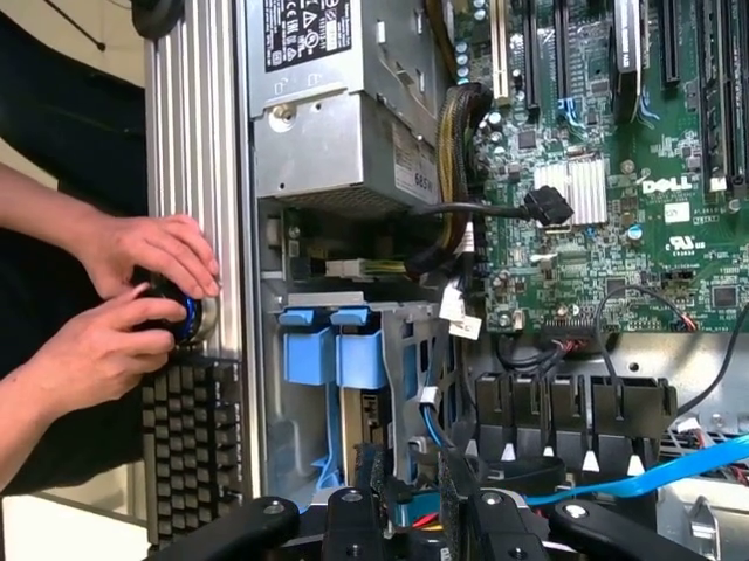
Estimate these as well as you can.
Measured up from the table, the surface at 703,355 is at 0 millimeters.
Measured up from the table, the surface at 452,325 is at 77 millimeters.
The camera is 358 millimeters above the table.
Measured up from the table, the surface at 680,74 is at 16 millimeters.
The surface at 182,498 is 35 millimeters above the table.
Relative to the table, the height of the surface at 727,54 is 25 millimeters.
